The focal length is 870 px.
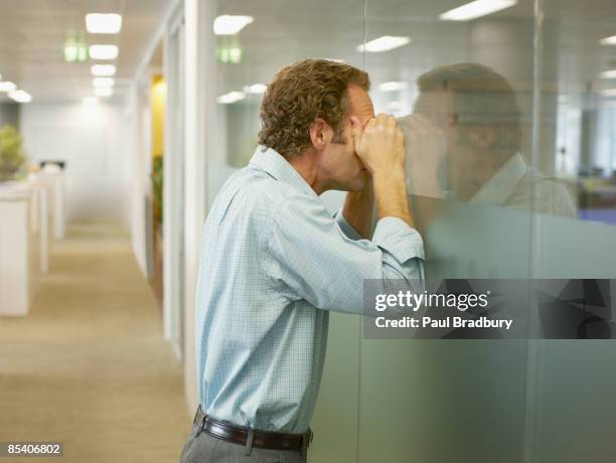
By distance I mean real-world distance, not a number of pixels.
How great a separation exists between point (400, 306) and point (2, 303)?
7.77m

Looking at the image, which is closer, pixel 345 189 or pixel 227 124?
pixel 345 189

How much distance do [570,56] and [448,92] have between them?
50cm

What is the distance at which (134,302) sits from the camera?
9.65 meters

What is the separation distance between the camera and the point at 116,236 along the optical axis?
18.3m

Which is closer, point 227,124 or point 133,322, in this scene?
point 227,124

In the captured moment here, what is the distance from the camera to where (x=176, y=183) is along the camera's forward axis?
308 inches

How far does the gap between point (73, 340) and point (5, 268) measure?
187 cm

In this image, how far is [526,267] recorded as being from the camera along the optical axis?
65.3 inches

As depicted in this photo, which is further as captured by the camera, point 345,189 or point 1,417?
point 1,417

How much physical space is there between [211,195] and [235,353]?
3.00 meters

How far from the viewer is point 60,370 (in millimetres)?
6441

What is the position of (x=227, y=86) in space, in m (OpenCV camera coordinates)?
(-0.41, -0.74, 4.39)

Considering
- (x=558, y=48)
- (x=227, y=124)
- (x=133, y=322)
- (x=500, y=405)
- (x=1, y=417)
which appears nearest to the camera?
(x=558, y=48)

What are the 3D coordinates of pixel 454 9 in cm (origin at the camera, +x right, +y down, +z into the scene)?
(32, -49, 192)

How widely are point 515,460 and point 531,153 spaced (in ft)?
2.08

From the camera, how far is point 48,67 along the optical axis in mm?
13039

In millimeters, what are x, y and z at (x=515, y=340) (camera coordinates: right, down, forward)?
(415, 218, 1732)

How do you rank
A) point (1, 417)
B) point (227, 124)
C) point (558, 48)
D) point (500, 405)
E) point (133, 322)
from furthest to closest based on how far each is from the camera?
point (133, 322)
point (1, 417)
point (227, 124)
point (500, 405)
point (558, 48)

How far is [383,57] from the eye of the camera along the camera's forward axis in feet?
7.72

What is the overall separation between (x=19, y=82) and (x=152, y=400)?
1191 centimetres

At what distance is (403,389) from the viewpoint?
2342 mm

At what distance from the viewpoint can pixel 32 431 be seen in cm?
500
